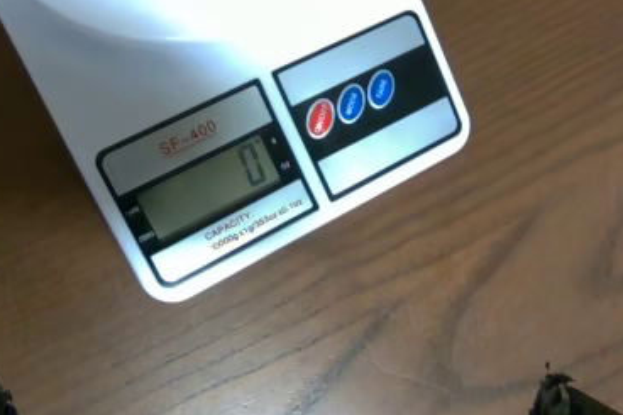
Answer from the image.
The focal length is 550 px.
1. In the real world, how wide is the display @ <212, 187>?
Something like 1.9 centimetres.
2. The display @ <212, 187>, length end to end?
Approximately 5.1 centimetres.
3. How far does the display @ <212, 187> lie from the point of view of this shot?
Estimated at 20.6 centimetres.
